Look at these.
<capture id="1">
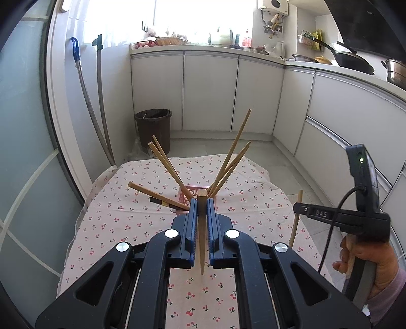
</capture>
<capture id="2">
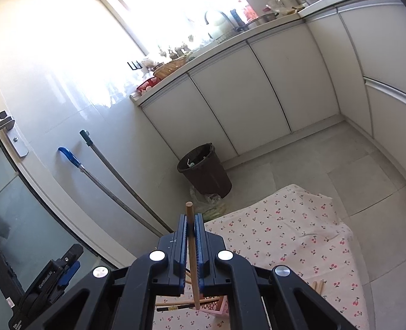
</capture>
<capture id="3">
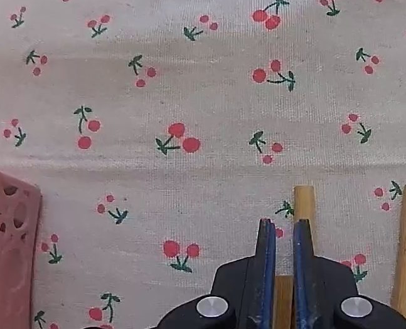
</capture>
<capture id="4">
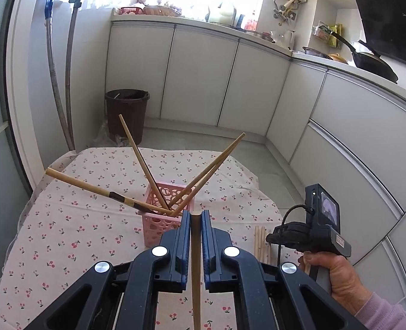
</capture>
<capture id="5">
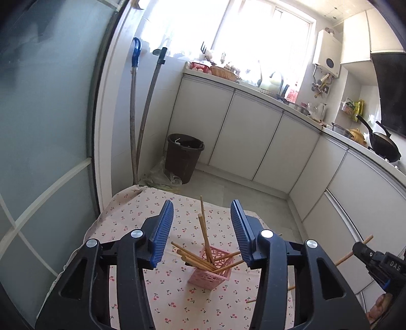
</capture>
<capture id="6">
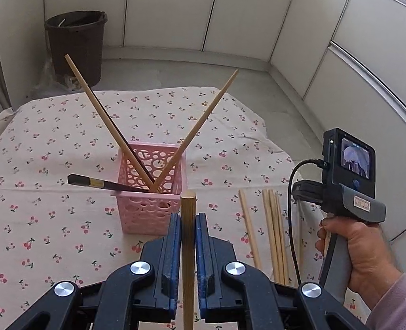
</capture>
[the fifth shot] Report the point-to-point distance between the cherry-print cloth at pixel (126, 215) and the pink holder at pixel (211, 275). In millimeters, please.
approximately 316 mm
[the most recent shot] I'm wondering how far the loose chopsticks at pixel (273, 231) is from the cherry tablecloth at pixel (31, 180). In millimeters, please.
approximately 382 mm
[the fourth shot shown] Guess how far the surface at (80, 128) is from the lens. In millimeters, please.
approximately 775 mm
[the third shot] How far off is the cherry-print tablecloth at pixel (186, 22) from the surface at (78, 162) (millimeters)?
approximately 74 mm
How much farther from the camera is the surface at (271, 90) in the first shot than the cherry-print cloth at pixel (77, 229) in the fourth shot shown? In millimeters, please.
806 mm
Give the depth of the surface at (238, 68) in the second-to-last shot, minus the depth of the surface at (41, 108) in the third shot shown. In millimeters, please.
1268 mm
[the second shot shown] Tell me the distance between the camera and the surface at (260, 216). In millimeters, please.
approximately 509 mm
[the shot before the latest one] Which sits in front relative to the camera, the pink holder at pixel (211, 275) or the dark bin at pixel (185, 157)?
the pink holder
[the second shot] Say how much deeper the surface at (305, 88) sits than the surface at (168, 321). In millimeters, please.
approximately 561 mm
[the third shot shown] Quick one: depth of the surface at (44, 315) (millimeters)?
approximately 145 mm
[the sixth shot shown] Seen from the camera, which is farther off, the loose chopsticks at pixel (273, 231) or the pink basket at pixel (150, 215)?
the loose chopsticks
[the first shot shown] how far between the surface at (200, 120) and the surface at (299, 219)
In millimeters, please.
approximately 1040 mm
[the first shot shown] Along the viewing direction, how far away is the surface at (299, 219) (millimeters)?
approximately 364 mm
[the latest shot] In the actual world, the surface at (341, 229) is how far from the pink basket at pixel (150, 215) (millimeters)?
approximately 211 mm
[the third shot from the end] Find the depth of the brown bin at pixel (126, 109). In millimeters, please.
approximately 854 mm
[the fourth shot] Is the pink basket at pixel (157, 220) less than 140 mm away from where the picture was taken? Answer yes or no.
no
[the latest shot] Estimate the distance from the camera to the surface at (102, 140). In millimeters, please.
approximately 388 mm
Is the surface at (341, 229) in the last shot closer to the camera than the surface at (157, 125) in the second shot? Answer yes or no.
yes
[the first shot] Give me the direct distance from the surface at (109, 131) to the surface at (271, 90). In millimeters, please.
approximately 1217 mm
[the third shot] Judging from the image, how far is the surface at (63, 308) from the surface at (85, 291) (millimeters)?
approximately 13 mm
